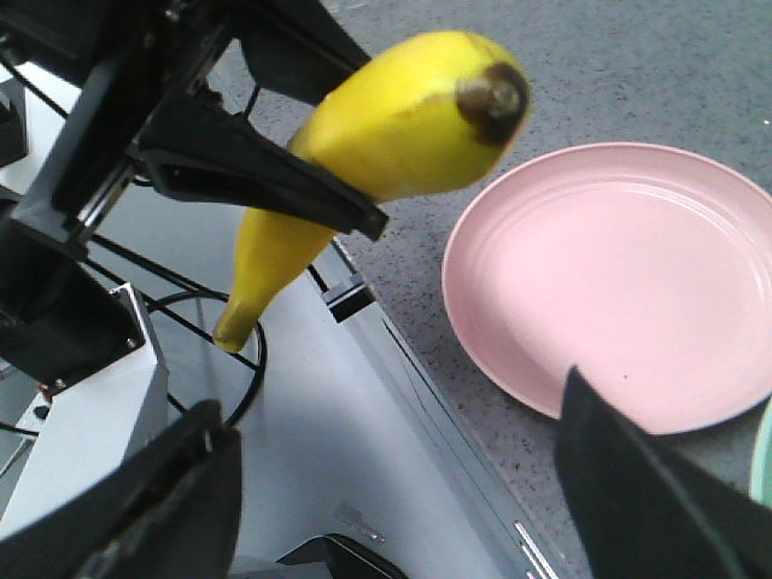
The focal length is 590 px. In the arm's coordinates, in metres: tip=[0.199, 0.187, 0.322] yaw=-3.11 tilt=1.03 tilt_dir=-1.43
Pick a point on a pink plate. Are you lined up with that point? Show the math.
Pink plate: at (615, 259)
Where the gripper would land if lowered straight down: below the picture
Offset right in the picture ≈ 0.104 m
Offset up in the picture ≈ 0.187 m
Picture right, in the arm's axes = (cos(yaw), sin(yaw)) = (cos(-3.11), sin(-3.11)) = (-1.000, -0.032)
Picture up, in the arm's axes = (-sin(yaw), cos(yaw)) = (0.032, -1.000)
Move = offset right · picture right + offset up · picture up = 0.104 · (-1.000, -0.032) + 0.187 · (0.032, -1.000) = (-0.098, -0.190) m
Target = tip + move = (0.199, 0.187) + (-0.098, -0.190) = (0.101, -0.003) m
Length of the move = √((-0.098)² + (-0.190)²) = 0.214 m
Lined up (within 0.02 m)? 0.214 ≥ 0.02, so no
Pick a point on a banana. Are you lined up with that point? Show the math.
Banana: at (427, 117)
Where the gripper would land if lowered straight down: below the picture
Offset right in the picture ≈ 0.013 m
Offset up in the picture ≈ 0.063 m
Picture right, in the arm's axes = (cos(yaw), sin(yaw)) = (cos(-3.11), sin(-3.11)) = (-1.000, -0.032)
Picture up, in the arm's axes = (-sin(yaw), cos(yaw)) = (0.032, -1.000)
Move = offset right · picture right + offset up · picture up = 0.013 · (-1.000, -0.032) + 0.063 · (0.032, -1.000) = (-0.011, -0.063) m
Target = tip + move = (0.199, 0.187) + (-0.011, -0.063) = (0.188, 0.124) m
Length of the move = √((-0.011)² + (-0.063)²) = 0.064 m
Lined up (within 0.02 m)? 0.064 ≥ 0.02, so no
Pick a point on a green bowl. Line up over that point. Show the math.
Green bowl: at (762, 451)
Where the gripper would land if lowered straight down: below the picture
Offset right in the picture ≈ 0.107 m
Offset up in the picture ≈ 0.032 m
Picture right, in the arm's axes = (cos(yaw), sin(yaw)) = (cos(-3.11), sin(-3.11)) = (-1.000, -0.032)
Picture up, in the arm's axes = (-sin(yaw), cos(yaw)) = (0.032, -1.000)
Move = offset right · picture right + offset up · picture up = 0.107 · (-1.000, -0.032) + 0.032 · (0.032, -1.000) = (-0.106, -0.035) m
Target = tip + move = (0.199, 0.187) + (-0.106, -0.035) = (0.093, 0.152) m
Length of the move = √((-0.106)² + (-0.035)²) = 0.112 m
Lined up before moving (within 0.02 m)? 0.112 ≥ 0.02, so no
